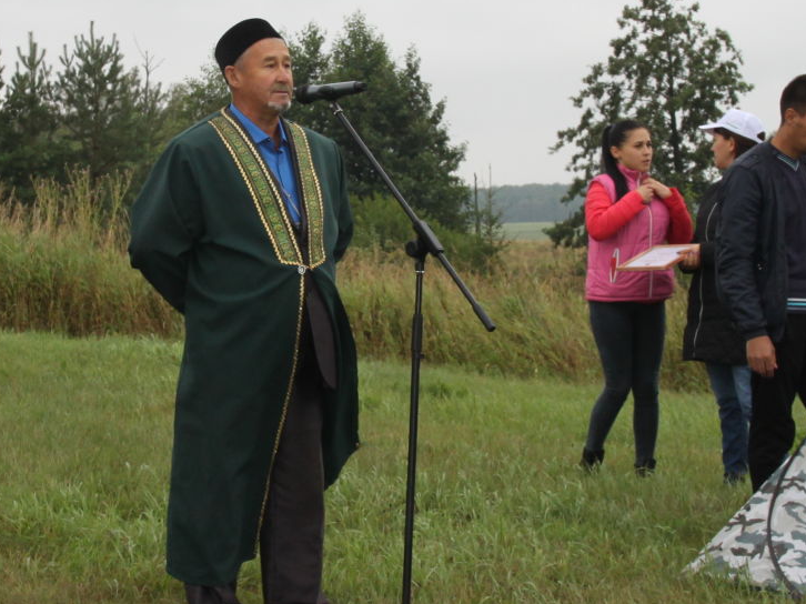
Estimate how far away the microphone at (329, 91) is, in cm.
432.8
